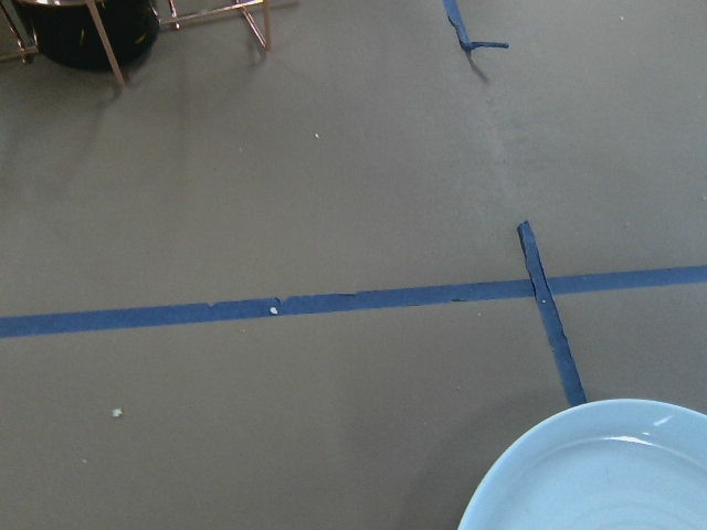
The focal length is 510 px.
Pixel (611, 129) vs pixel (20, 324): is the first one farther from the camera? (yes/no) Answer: Yes
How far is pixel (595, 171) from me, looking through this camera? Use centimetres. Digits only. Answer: 30.7
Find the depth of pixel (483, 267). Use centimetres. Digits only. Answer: 26.7
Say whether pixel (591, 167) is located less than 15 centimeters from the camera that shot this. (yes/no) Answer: No
